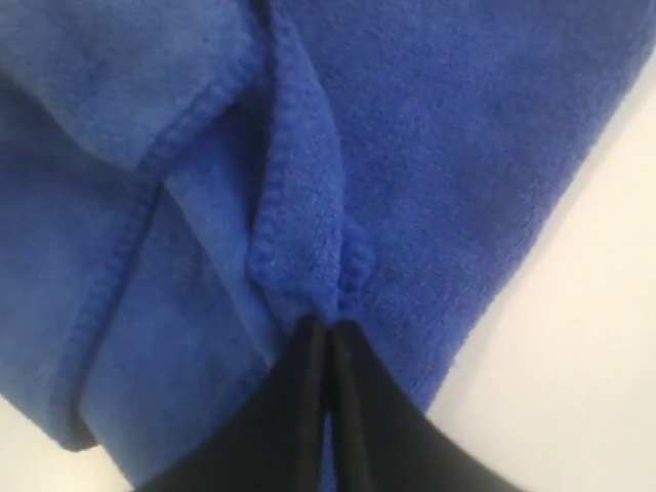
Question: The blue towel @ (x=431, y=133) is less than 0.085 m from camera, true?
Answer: no

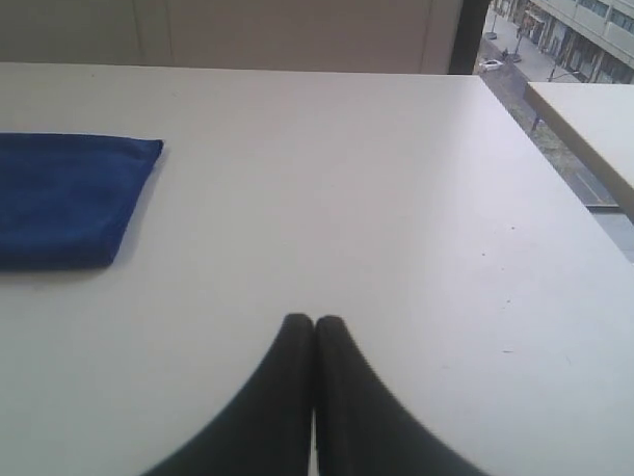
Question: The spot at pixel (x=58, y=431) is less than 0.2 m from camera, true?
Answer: no

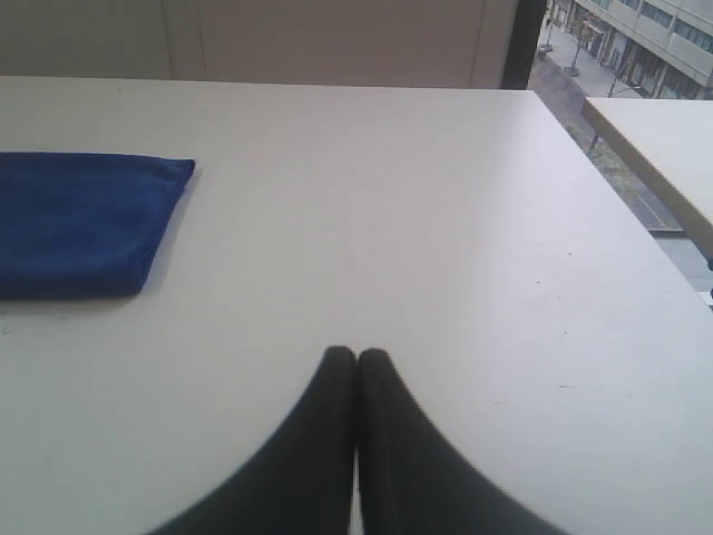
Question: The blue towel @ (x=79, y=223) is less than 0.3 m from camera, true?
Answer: no

